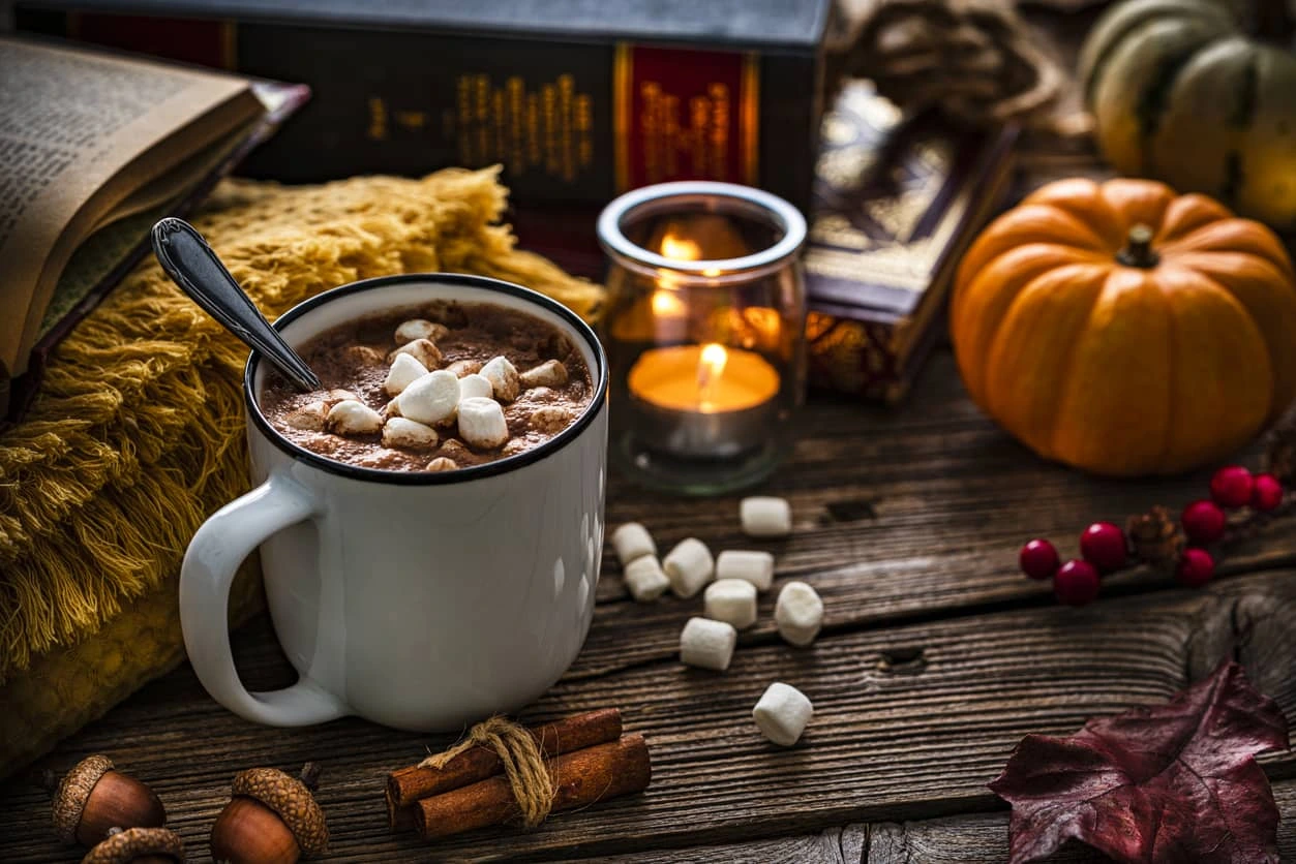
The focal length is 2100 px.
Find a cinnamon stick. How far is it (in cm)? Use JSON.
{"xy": [569, 789], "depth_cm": 51.4}
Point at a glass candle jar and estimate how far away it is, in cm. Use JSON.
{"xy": [702, 334], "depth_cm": 64.4}
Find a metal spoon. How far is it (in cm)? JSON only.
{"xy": [223, 297], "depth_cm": 50.7}
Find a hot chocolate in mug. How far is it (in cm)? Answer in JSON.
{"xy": [405, 551], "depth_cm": 48.3}
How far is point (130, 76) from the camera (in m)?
0.61
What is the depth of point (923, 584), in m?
0.60
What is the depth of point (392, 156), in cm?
71.3
